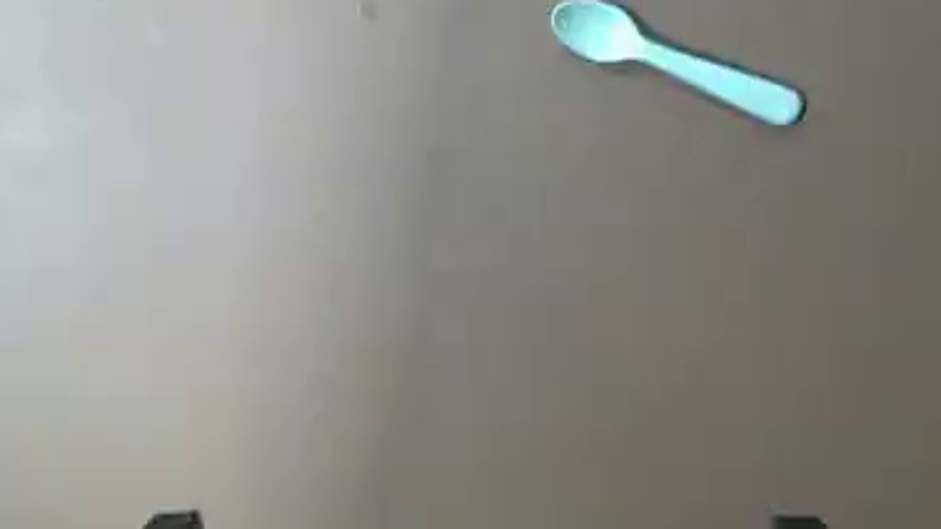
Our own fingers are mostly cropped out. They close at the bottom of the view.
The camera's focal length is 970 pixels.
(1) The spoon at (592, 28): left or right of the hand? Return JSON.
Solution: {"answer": "right"}
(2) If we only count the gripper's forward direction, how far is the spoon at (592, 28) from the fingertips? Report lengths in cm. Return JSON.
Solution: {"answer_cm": 43.2}
